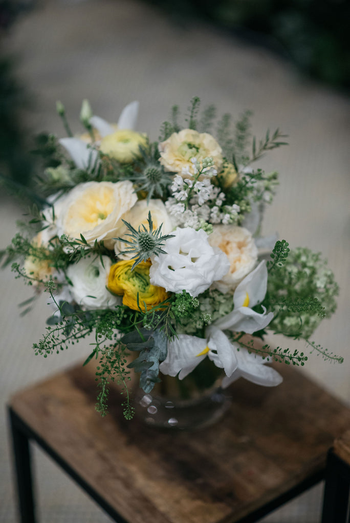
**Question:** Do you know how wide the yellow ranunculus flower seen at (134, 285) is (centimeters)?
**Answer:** 6.0 centimeters

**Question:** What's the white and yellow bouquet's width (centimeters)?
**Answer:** 38.1 centimeters

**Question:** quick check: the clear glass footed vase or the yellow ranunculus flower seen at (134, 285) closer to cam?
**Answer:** the yellow ranunculus flower

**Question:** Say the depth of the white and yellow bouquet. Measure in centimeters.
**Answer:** 74.9 centimeters

